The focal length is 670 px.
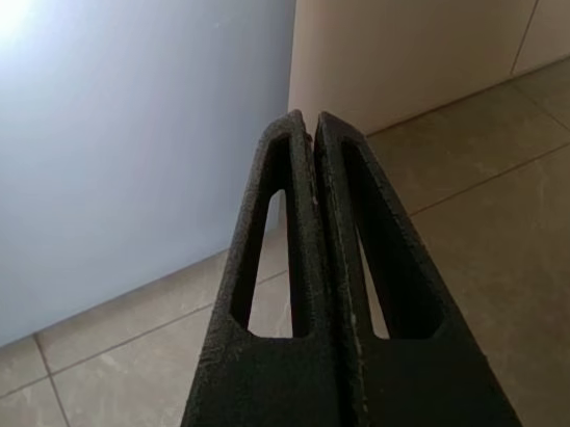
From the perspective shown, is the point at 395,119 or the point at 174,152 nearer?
the point at 174,152

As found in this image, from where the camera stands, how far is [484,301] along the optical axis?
47.96 inches

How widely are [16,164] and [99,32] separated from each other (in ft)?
0.676

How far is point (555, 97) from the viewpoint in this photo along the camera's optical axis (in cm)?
155.7

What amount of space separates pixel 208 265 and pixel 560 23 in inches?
35.90

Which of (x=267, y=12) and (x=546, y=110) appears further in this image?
(x=546, y=110)

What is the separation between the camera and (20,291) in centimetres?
100.8

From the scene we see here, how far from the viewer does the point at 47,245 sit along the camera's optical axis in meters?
0.973

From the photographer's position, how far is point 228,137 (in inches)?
39.98

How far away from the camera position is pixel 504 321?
1.198 meters

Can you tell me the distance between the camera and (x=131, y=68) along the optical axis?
0.833 m

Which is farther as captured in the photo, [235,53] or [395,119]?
[395,119]

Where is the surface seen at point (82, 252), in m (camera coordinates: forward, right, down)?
(1.023, -0.309, 0.057)

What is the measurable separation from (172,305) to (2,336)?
274 millimetres

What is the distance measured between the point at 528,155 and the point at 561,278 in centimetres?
30.2

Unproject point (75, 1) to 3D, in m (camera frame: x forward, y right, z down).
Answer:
(0.731, -0.236, -0.239)

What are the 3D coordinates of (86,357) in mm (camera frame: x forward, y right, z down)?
(1101, -322, 230)

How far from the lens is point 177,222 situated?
3.578 feet

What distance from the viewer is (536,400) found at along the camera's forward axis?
111.6 centimetres

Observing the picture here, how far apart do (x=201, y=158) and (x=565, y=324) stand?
27.12 inches

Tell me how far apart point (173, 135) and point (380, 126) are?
0.545 meters
